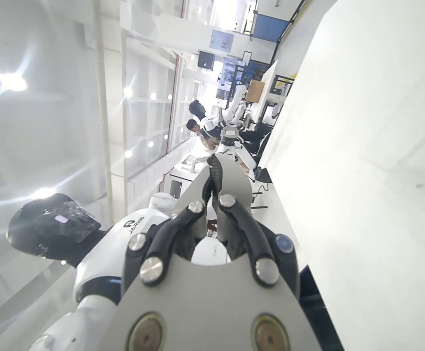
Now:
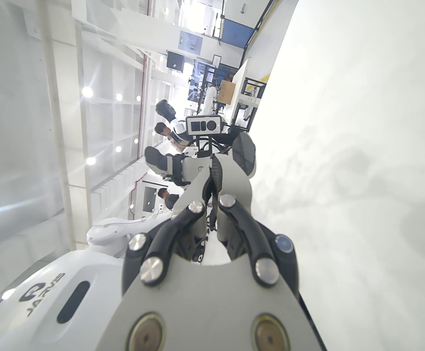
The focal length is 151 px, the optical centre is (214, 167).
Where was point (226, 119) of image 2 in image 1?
[253, 117]
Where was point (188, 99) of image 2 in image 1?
[216, 96]
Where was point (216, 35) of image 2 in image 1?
[248, 29]
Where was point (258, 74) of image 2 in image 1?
[289, 71]
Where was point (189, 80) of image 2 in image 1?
[218, 78]
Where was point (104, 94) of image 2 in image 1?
[141, 93]
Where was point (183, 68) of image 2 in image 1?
[213, 66]
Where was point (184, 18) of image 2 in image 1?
[216, 14]
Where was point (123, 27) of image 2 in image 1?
[160, 31]
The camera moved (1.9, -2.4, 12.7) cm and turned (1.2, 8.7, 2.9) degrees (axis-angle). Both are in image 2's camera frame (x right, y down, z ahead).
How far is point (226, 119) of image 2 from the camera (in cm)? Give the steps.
Match in image 1: (253, 117)
Lens distortion: small
Corrected for the turn = (253, 117) rotated by (-1.2, -8.7, -2.9) degrees = (227, 120)
Disparity in x = 227 − 226 = 1 px, too small to triangulate
Depth by eye ≈ 183.6 cm
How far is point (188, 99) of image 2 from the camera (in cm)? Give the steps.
Match in image 1: (216, 96)
Lens distortion: small
Corrected for the turn = (216, 96) rotated by (-1.2, -8.7, -2.9) degrees = (189, 100)
Disparity in x = 189 − 188 = 1 px, too small to triangulate
Depth by eye ≈ 490.1 cm
